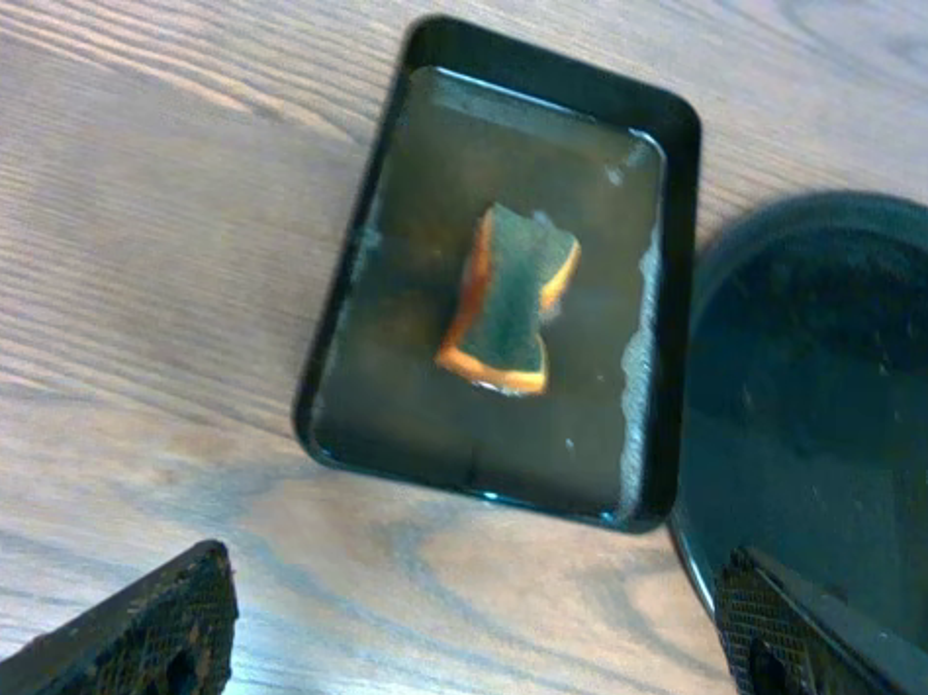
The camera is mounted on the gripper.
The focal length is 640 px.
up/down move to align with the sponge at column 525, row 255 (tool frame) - Down 1.2 inches
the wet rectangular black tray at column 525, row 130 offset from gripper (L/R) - Right 1.2 inches
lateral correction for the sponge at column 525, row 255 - Right
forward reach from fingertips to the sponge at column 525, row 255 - 10.0 inches
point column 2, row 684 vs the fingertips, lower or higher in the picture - Lower
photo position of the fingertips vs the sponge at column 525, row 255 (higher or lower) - Lower
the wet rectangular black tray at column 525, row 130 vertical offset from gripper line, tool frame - Up 0.9 inches
